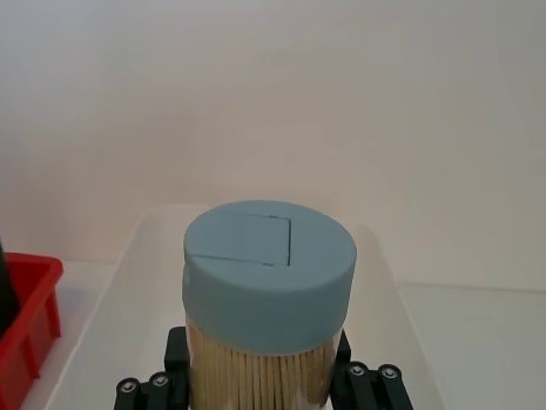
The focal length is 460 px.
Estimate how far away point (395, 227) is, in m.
0.476
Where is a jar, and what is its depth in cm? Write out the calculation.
Position in the image: (268, 266)
Endpoints: (187, 323), (342, 323)
Apparent size = 342 - 187 = 155 px
Actual size ≈ 4.0 cm
Distance = focal length · actual size / apparent size = 460 · 4.0 / 155 = 11.9 cm
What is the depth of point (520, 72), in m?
0.384
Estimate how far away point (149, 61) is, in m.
0.404
